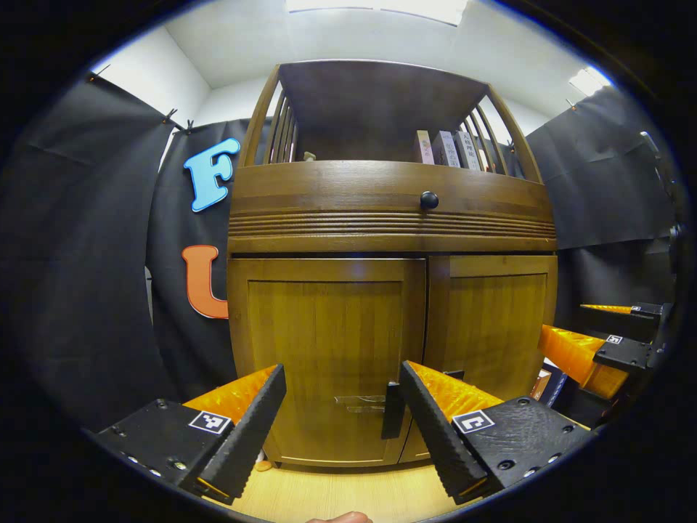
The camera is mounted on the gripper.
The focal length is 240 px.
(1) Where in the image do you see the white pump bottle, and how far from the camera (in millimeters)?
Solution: I can't spot any white pump bottle.
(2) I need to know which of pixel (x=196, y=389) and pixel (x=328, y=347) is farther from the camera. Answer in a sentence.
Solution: That would be pixel (x=196, y=389).
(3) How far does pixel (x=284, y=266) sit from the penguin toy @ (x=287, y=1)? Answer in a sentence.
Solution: I'd need a view that shows the penguin toy, and this one doesn't.
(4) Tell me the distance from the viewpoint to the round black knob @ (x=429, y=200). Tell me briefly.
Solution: Close to 274 mm.
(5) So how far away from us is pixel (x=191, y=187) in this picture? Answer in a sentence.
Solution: I'd say 713 mm.
